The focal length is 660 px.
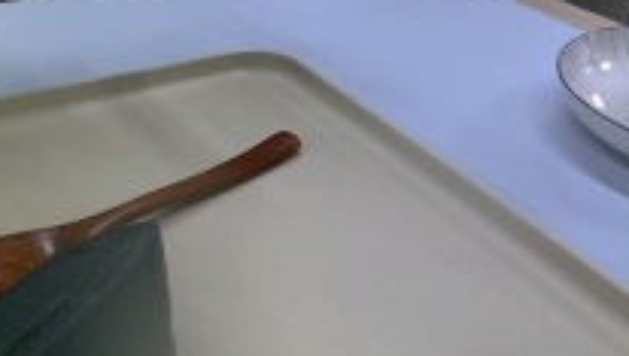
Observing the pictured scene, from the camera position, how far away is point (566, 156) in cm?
34.0

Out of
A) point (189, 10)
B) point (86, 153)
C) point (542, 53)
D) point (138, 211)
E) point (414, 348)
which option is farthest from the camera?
point (189, 10)

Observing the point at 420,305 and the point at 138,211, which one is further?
the point at 138,211

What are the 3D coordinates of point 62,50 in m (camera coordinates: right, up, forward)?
(-0.162, 0.083, 0.471)

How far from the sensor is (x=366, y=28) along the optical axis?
50.1 centimetres

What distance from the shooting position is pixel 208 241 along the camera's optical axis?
0.284 m

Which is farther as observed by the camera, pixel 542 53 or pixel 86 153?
pixel 542 53

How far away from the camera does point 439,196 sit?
30.4 cm

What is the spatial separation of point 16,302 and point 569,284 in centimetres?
22.2

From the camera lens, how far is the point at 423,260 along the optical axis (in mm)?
268

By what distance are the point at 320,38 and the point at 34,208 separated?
0.242 metres

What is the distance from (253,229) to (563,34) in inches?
12.85

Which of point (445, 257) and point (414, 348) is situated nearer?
point (414, 348)

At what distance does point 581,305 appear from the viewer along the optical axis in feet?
0.787

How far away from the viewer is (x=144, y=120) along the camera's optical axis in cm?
37.6

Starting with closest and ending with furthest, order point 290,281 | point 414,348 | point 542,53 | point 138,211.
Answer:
1. point 414,348
2. point 290,281
3. point 138,211
4. point 542,53

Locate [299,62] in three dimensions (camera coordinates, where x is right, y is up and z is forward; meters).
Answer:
(-0.007, 0.070, 0.411)

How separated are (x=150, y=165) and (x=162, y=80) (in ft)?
0.293

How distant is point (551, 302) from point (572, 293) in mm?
10

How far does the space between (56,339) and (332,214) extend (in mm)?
233

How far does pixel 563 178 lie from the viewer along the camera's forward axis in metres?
0.323

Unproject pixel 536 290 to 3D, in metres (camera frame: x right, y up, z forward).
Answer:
(0.087, -0.044, 0.248)

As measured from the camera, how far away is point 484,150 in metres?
0.349
